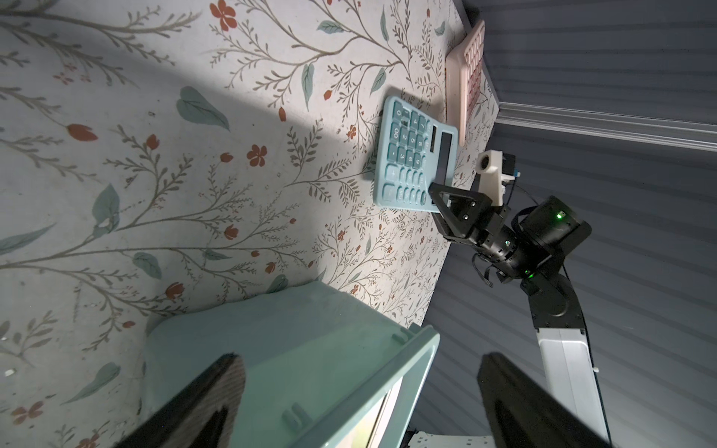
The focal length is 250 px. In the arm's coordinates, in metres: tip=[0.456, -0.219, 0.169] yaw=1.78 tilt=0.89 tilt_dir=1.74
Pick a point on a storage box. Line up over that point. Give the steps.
Storage box: pixel (310, 349)
Going straight down, the gripper lands at: (194, 232)
Gap right in the image ≈ 0.021 m
Gap up in the image ≈ -0.064 m
Image right, in the arm's axes = (cos(yaw), sin(yaw)) = (cos(1.78), sin(1.78)) = (-0.208, 0.978)
Image up, in the arm's axes = (-sin(yaw), cos(yaw)) = (-0.978, -0.208)
Move = gap right * image right + gap up * image up = 0.021 * (-0.208, 0.978) + (-0.064) * (-0.978, -0.208) = (0.058, 0.034) m
Target = tip + move = (0.456, -0.219) + (0.058, 0.034) = (0.514, -0.185) m
Length of the move = sqrt(0.058^2 + 0.034^2) = 0.067 m
Lined up already (within 0.02 m)? 0.067 >= 0.02, so no
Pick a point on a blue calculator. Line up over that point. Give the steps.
Blue calculator: pixel (407, 155)
Going straight down, the gripper lands at: (194, 232)
Gap right in the image ≈ 0.242 m
Gap up in the image ≈ 0.008 m
Image right, in the arm's axes = (cos(yaw), sin(yaw)) = (cos(1.78), sin(1.78)) = (-0.208, 0.978)
Image up, in the arm's axes = (-sin(yaw), cos(yaw)) = (-0.978, -0.208)
Move = gap right * image right + gap up * image up = 0.242 * (-0.208, 0.978) + 0.008 * (-0.978, -0.208) = (-0.058, 0.235) m
Target = tip + move = (0.456, -0.219) + (-0.058, 0.235) = (0.398, 0.016) m
Length of the move = sqrt((-0.058)^2 + 0.235^2) = 0.242 m
Lined up already (within 0.02 m)? 0.242 >= 0.02, so no
